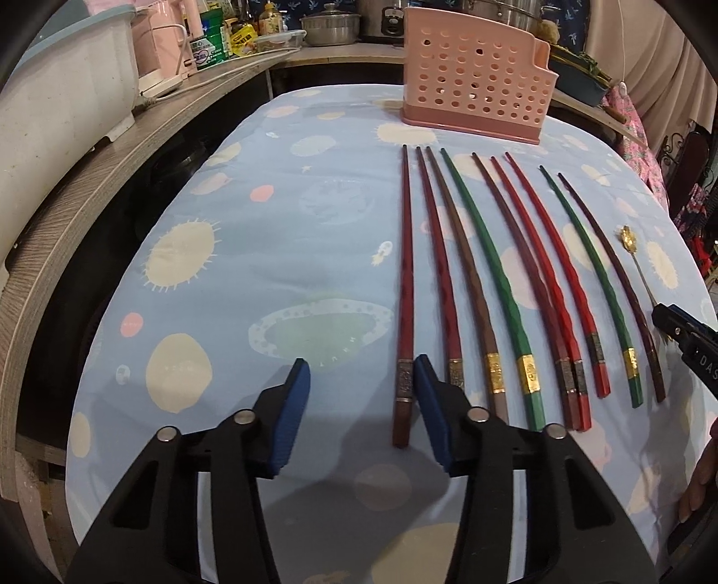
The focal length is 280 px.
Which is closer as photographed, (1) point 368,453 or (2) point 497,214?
(1) point 368,453

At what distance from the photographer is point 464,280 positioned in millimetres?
151

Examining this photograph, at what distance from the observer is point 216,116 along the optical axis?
40.7 cm

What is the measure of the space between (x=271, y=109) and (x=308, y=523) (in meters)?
0.440

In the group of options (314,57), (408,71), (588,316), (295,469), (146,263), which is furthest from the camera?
(314,57)

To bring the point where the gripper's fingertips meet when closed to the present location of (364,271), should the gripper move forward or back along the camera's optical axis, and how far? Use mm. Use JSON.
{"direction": "forward", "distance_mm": 26}

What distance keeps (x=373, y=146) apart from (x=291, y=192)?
9.7 cm

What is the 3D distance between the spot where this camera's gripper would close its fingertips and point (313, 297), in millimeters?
44

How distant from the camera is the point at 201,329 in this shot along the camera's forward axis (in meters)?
0.138

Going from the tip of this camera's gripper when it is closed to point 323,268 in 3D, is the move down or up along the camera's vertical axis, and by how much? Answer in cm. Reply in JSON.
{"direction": "up", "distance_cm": 4.8}

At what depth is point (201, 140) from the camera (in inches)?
16.08

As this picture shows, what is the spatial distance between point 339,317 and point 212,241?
111 millimetres

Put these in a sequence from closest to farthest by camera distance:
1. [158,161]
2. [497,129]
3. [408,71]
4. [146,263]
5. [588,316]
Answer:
[588,316]
[146,263]
[408,71]
[497,129]
[158,161]

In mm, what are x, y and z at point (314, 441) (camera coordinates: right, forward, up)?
(-20, 107, -66)

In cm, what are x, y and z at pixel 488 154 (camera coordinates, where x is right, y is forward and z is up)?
(13.1, 23.4, 13.9)

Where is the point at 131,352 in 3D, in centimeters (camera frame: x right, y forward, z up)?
(-14.5, 12.8, -3.9)

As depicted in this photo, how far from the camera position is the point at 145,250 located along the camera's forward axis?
17.5 centimetres

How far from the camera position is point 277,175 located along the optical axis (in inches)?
8.42

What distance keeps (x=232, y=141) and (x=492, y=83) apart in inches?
11.92

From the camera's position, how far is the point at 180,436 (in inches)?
2.42

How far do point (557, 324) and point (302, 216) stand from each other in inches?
6.98

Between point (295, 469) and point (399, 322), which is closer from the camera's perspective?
point (295, 469)

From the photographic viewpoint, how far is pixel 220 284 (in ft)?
0.505

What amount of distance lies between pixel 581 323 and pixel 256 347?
0.631ft

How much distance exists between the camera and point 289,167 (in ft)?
0.723

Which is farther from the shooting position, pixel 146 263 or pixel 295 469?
pixel 146 263

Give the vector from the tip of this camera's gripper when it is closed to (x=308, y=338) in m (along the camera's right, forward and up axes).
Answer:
(-0.025, 0.004, 0.011)
